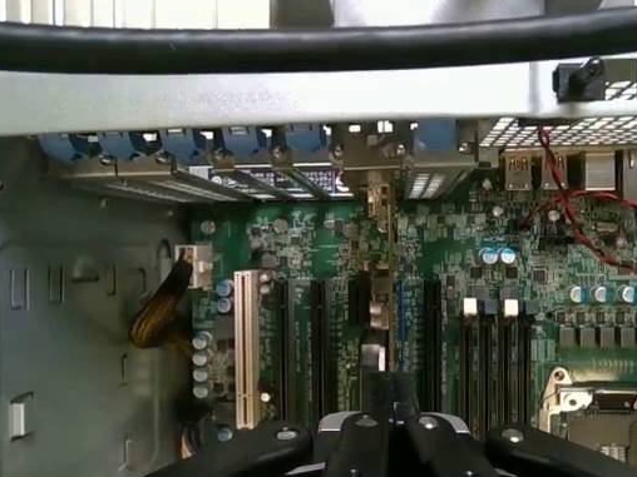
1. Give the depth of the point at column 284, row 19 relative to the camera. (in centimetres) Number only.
28.3
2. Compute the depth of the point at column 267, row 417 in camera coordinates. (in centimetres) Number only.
27.2
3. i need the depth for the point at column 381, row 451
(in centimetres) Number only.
9.7
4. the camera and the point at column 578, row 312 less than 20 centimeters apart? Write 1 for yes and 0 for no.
0
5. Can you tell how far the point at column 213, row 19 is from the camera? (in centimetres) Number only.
30.3
